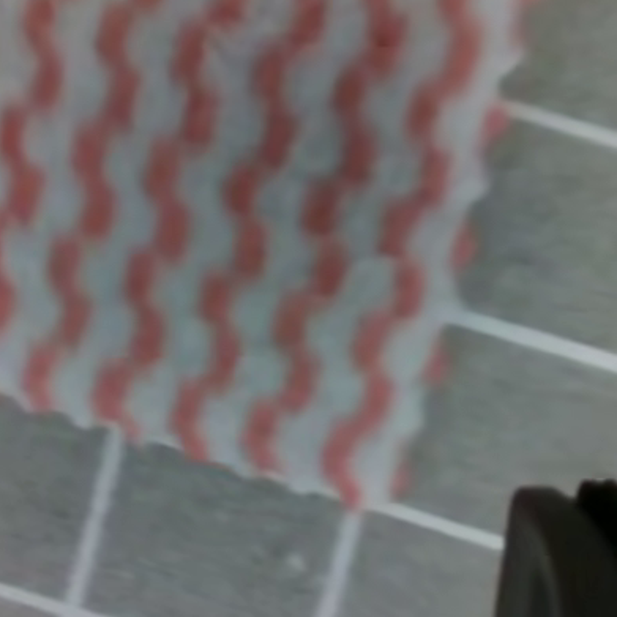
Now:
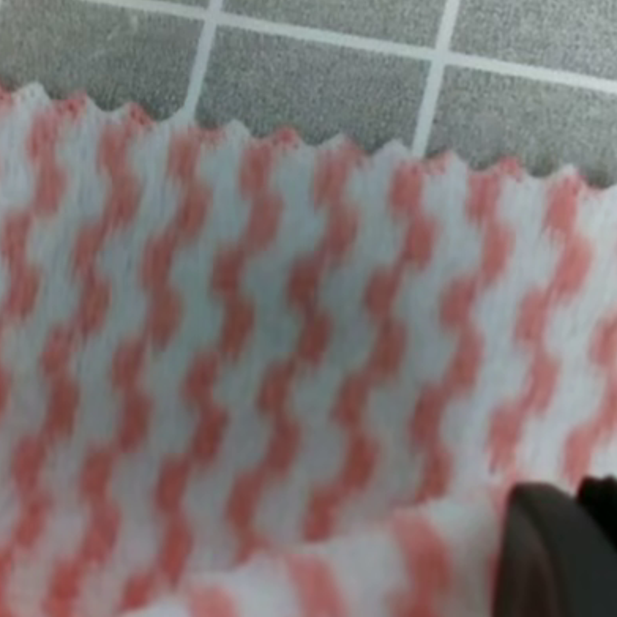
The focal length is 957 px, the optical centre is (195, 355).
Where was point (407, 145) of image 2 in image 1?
out of view
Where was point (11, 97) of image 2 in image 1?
out of view
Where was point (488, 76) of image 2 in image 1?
out of view
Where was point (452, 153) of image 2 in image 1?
out of view
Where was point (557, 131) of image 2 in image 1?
out of view
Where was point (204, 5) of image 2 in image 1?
out of view
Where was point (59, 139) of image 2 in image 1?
out of view
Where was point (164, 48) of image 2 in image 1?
out of view
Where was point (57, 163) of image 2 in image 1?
out of view
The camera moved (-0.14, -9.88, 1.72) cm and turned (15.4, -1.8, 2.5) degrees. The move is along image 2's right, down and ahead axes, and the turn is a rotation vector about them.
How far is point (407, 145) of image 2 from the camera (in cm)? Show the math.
Same point in image 1: out of view, so can't triangulate
Estimated depth ≈ 19.9 cm
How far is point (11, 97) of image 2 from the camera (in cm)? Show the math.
Same point in image 1: out of view, so can't triangulate
Estimated depth ≈ 20.8 cm
